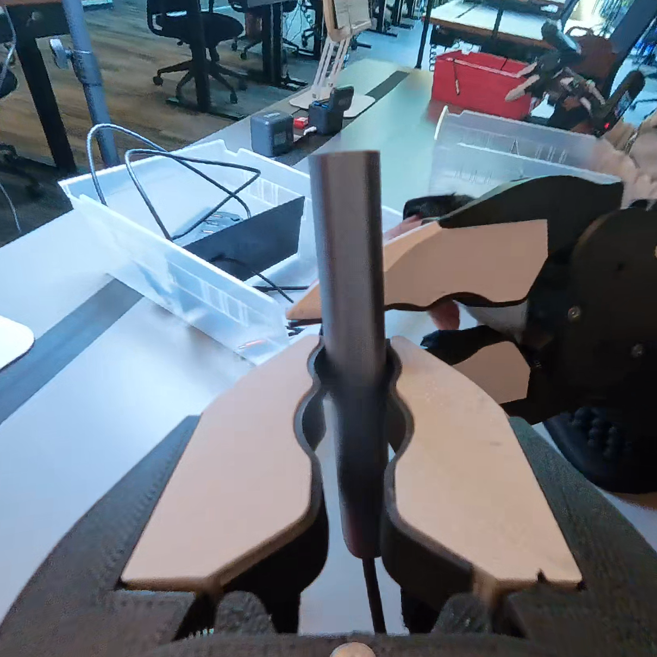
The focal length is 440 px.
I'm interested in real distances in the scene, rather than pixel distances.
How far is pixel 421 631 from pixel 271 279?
403 mm

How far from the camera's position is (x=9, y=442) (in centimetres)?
34.8

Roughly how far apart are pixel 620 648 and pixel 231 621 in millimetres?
50

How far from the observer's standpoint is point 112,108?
3170mm

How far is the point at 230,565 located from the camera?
0.063 meters

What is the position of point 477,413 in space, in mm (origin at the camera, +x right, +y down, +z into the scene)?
(33, 19, 92)

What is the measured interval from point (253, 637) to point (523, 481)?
0.170ft

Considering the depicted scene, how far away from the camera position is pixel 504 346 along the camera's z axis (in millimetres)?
159

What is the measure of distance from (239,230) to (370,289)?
40.7cm

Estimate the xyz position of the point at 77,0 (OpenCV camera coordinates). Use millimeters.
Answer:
(-312, -406, 623)

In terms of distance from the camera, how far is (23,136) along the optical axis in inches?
104.11

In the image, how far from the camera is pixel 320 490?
2.97 inches

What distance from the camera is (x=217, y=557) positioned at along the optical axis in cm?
6.4

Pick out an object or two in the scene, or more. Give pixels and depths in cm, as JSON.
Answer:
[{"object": "counter", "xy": [4, 460], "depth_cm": 33.5}]

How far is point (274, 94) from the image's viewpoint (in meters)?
3.861
